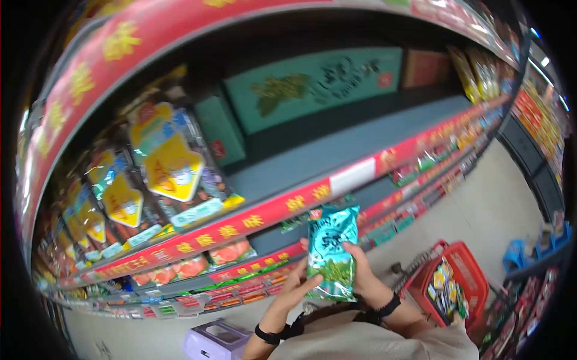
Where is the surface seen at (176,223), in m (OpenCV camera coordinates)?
(-0.165, 0.060, 0.215)

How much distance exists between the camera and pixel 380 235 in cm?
107.5

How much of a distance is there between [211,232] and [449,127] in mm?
519

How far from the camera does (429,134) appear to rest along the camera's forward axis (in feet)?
0.94

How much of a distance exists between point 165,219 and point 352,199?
1.418 ft

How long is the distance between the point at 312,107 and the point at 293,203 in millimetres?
187

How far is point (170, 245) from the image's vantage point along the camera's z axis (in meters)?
0.23

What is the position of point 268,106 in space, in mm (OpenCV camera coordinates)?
(-45, -126, 297)

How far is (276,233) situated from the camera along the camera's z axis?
470 millimetres

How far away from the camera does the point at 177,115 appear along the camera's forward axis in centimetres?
16.9

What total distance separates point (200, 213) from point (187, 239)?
0.06 metres

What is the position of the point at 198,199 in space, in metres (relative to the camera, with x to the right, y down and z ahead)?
(-0.124, 0.025, 0.213)

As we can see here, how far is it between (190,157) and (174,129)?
0.04 meters

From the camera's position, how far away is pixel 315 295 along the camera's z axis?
0.30 m

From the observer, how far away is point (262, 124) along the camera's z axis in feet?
1.04

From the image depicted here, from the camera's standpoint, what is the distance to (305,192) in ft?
0.84

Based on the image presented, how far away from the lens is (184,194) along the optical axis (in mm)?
202

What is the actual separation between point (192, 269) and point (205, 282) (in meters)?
0.06
